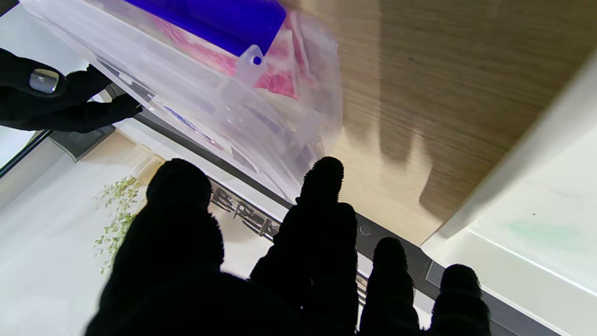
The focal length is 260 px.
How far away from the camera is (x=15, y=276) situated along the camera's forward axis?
0.64 metres

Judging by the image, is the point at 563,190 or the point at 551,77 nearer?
the point at 551,77

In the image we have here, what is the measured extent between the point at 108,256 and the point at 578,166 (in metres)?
0.83

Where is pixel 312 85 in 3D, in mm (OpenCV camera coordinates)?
(5, -57, 175)

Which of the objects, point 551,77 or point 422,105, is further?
point 422,105

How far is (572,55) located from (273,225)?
53.0 cm

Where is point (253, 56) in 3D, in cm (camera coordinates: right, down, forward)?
(-2.2, -4.7, 10.7)

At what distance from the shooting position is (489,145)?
0.13 metres

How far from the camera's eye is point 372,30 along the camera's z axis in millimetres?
114

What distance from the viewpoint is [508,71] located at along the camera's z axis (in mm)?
94

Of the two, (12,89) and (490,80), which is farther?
(12,89)

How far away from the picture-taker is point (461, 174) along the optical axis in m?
0.17

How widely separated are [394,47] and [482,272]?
0.23 metres

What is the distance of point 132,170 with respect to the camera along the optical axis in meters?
0.79

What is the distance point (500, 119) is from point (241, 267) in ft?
1.70

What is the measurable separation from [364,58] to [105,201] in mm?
873

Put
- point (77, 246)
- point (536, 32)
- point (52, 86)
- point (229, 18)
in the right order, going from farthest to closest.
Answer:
point (77, 246), point (52, 86), point (229, 18), point (536, 32)

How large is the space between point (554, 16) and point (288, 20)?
10.9cm

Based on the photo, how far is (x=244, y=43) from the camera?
0.11 m

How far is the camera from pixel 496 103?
0.11m

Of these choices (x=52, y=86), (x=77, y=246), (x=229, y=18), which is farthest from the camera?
(x=77, y=246)

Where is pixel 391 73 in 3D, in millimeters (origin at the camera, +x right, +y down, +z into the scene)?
(43, -49, 129)

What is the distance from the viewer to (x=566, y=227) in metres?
0.15
